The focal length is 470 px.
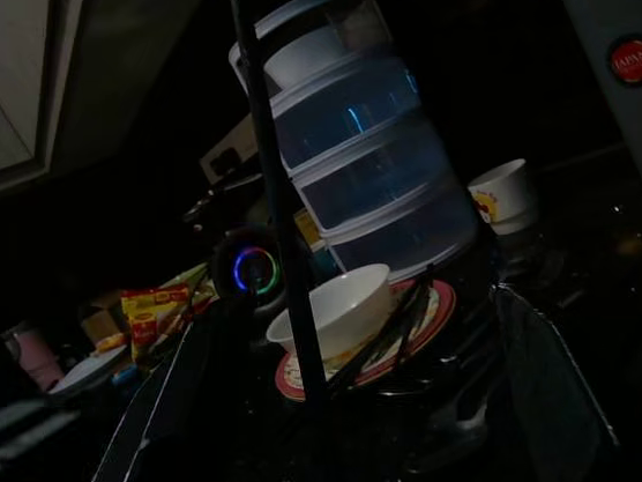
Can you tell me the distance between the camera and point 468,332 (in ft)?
1.443

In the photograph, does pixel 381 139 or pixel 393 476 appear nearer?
pixel 393 476

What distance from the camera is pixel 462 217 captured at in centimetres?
66.9

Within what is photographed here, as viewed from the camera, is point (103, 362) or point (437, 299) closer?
point (437, 299)

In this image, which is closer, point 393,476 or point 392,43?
point 393,476

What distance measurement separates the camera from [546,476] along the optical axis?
0.254ft

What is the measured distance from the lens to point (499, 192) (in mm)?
612

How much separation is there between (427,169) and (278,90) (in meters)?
0.264

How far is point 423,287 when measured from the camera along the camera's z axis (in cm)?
52.9

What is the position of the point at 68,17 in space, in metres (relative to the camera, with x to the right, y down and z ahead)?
(-0.503, -0.446, 0.939)

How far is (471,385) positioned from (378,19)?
1.839ft

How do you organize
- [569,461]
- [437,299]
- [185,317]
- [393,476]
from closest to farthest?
[569,461] → [393,476] → [437,299] → [185,317]

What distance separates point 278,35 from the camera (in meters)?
0.707

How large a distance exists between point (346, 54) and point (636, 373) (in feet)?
1.747

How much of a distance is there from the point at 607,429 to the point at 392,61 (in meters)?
0.685

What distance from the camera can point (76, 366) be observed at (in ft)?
4.413

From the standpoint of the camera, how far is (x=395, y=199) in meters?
0.656

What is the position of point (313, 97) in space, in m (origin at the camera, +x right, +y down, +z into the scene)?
(-0.011, -0.210, 0.677)

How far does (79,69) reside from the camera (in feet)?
3.797

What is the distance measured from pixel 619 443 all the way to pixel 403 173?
1.997ft

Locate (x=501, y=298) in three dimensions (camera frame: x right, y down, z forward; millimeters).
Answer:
(41, 13, 106)

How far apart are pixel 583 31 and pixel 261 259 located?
507 mm

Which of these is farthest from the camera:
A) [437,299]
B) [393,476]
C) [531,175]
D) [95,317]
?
[95,317]
